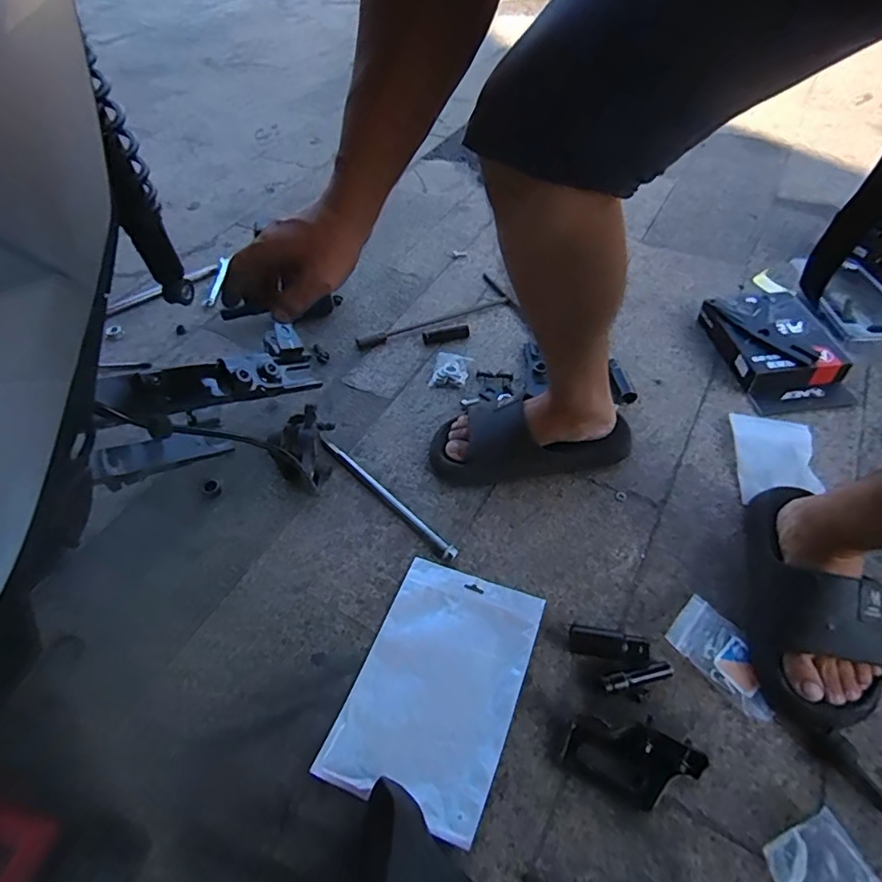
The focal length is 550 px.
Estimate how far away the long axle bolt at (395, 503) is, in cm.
70.9
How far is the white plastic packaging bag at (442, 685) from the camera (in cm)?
55.8
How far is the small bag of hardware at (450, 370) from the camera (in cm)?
85.2
